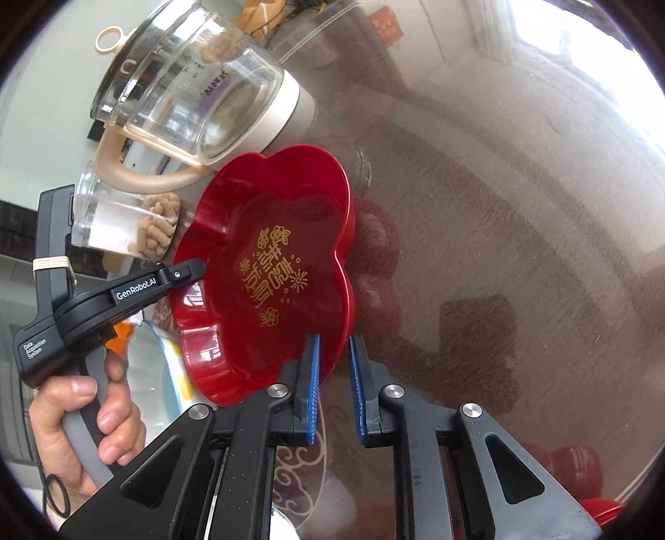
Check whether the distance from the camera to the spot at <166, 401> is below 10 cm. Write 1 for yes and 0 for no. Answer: 0
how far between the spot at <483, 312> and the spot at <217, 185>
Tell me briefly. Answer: approx 20.5 cm
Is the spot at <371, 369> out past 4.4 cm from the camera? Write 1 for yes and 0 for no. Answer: 1
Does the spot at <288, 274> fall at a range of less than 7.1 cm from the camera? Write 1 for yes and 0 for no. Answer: 0
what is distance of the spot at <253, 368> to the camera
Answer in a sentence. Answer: The depth is 17.5 cm.
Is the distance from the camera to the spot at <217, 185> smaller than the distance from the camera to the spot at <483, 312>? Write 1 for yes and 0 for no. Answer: 0
